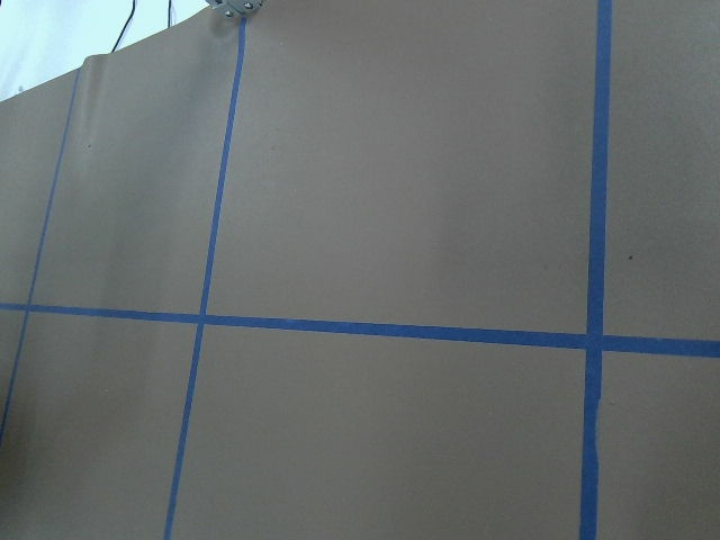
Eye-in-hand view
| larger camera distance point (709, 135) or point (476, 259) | point (476, 259) |
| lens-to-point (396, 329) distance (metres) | 0.427 |
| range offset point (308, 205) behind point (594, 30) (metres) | 0.123 |
